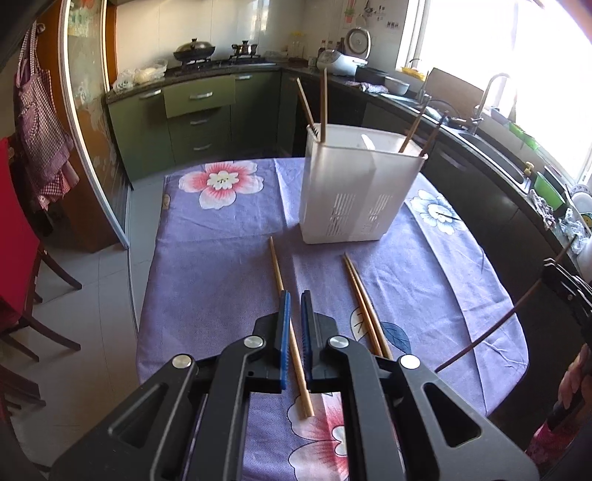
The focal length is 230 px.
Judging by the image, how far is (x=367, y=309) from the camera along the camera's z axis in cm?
26.5

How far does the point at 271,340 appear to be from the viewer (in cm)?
8.4

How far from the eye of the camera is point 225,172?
1.410 feet

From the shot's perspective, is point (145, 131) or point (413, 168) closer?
point (413, 168)

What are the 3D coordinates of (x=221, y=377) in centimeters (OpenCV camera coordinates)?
(-2.3, 4.3, 6.0)

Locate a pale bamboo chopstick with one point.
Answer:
[292,333]

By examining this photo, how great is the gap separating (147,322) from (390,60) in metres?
1.840

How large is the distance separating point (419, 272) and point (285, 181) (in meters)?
0.286

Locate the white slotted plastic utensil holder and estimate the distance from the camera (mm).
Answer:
(355,196), 263 mm

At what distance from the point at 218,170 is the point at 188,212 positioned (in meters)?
0.132

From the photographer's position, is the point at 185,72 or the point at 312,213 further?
the point at 185,72

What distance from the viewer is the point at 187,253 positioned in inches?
11.66

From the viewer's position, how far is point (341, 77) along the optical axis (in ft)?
3.682

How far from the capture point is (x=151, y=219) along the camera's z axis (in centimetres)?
128.0

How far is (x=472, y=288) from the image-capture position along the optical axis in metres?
0.298

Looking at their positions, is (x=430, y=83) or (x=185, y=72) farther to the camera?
(x=185, y=72)

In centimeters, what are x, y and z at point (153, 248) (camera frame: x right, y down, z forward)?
(-81.4, 3.6, 113.9)

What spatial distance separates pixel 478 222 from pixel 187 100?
5.406 feet

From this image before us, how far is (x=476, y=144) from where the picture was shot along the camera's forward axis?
0.786 meters
